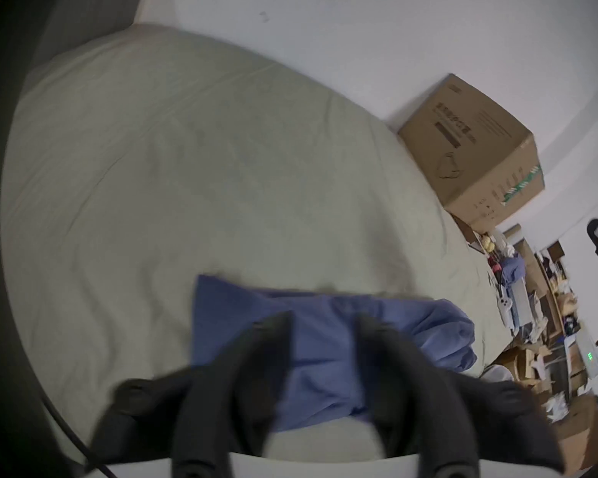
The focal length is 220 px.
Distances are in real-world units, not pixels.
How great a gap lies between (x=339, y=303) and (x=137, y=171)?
293 millimetres

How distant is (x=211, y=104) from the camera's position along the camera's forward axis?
0.348 metres

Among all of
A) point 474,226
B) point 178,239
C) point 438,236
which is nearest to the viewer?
point 178,239

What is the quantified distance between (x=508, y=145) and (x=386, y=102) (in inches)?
25.83

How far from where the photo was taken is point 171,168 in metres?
0.243

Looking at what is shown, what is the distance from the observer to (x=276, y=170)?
34.1cm

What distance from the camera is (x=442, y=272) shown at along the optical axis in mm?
455

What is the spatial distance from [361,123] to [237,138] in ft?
1.965

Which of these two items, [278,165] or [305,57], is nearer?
[278,165]

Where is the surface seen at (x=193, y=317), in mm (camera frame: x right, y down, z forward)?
(-97, 72, 177)

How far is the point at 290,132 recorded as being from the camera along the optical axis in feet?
1.395

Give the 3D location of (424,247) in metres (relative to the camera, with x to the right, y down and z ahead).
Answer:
(0.301, 0.027, 0.464)

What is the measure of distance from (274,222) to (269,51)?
89.7 cm

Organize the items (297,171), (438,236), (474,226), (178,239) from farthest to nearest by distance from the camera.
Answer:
(474,226)
(438,236)
(297,171)
(178,239)

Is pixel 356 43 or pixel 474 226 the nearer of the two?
pixel 356 43

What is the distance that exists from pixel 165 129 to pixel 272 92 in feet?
1.176

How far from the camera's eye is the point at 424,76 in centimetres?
76.0

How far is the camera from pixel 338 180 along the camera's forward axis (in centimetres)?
41.8

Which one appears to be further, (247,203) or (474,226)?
(474,226)

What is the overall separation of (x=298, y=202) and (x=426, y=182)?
0.735 metres

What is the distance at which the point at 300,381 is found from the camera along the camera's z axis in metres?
0.188

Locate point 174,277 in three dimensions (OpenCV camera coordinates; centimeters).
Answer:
(-12.1, 3.8, 18.9)

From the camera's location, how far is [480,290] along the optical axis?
54.9 cm
